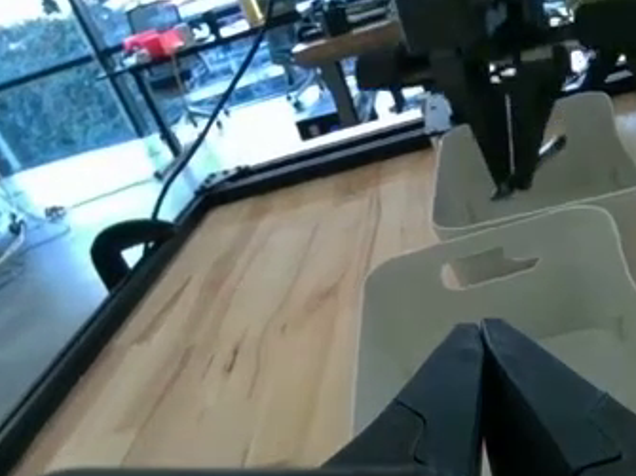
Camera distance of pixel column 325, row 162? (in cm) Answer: Approx. 80.9 centimeters.
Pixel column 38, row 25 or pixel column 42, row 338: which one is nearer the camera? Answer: Pixel column 42, row 338.
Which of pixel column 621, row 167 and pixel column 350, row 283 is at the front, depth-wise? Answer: Pixel column 621, row 167.
